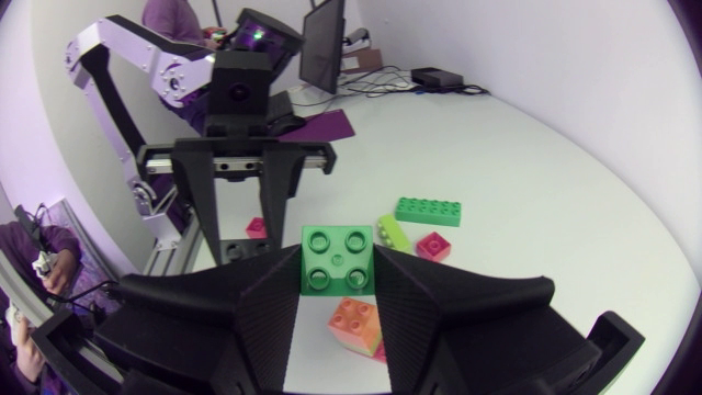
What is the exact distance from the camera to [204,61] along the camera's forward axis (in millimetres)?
186

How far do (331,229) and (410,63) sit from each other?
157.5 cm

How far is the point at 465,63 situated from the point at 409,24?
566 millimetres

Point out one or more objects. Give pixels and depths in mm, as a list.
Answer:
- orange brick (353,323): 175 mm
- green brick (338,260): 106 mm

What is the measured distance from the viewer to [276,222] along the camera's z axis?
0.145m

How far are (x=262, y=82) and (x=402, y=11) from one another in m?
1.500

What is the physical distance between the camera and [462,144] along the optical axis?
0.500m

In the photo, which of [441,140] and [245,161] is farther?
[441,140]

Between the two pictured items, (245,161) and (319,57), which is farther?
(319,57)

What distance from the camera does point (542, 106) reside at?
20.34 inches

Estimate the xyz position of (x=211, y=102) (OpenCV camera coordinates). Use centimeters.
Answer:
(-9.3, -5.9, 15.4)

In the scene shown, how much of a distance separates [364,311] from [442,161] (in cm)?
36.3

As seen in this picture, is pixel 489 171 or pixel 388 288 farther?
pixel 489 171

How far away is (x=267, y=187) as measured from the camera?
15.5 centimetres

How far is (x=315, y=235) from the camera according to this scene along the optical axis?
0.360 feet

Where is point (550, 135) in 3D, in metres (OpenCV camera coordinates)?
(0.528, -0.125, 0.461)

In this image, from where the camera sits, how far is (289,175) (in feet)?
0.537

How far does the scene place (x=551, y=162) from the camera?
38.1 centimetres
